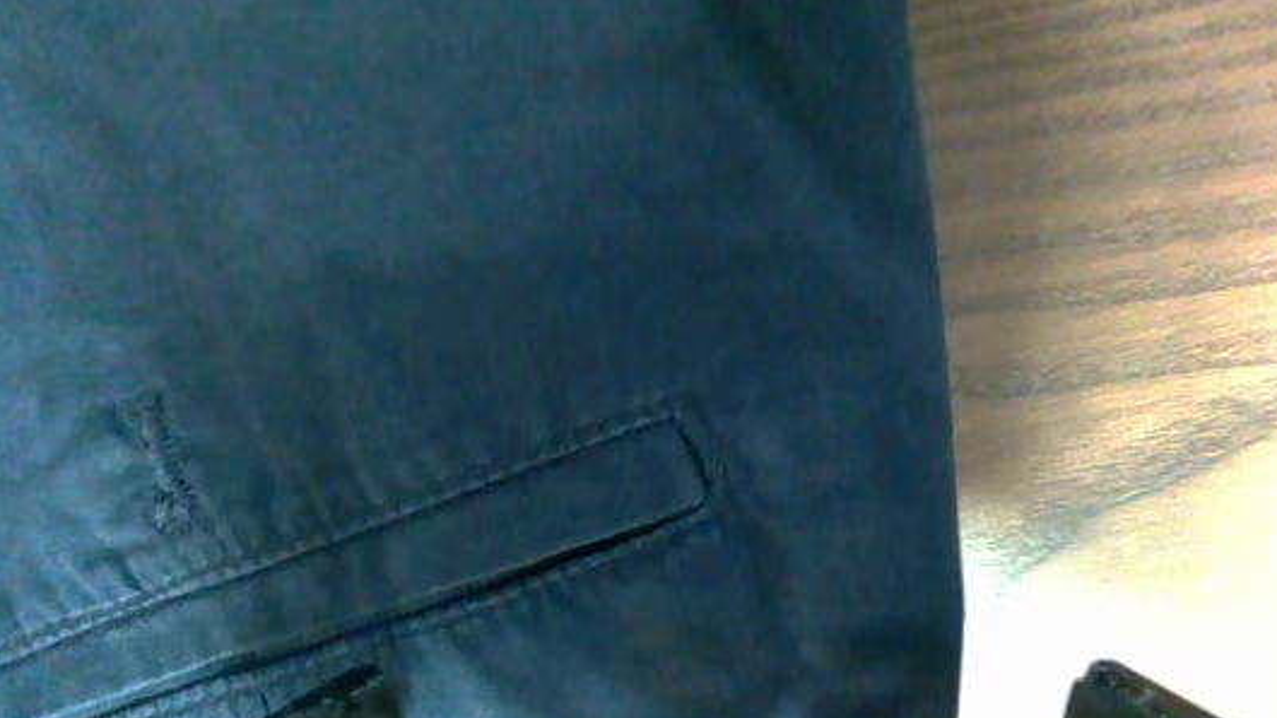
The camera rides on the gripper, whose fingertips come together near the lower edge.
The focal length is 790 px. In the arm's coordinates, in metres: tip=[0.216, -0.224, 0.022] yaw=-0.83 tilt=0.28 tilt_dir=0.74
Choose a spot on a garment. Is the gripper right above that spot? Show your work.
Garment: at (454, 389)
Spot straight below the gripper: (730, 622)
Error right in the image ≈ -0.042 m
Error up in the image ≈ 0.036 m
Image right, in the arm's axes = (cos(yaw), sin(yaw)) = (cos(-0.83), sin(-0.83)) = (0.675, -0.738)
Image up, in the arm's axes = (-sin(yaw), cos(yaw)) = (0.738, 0.675)
Move = error right × image right + error up × image up = -0.042 × (0.675, -0.738) + 0.036 × (0.738, 0.675) = (-0.002, 0.055) m
New position = tip + move = (0.216, -0.224) + (-0.002, 0.055) = (0.214, -0.169) m
Length of the move = √((-0.002)² + 0.055²) = 0.055 m
Lined up (within 0.02 m)? 0.055 ≥ 0.02, so no
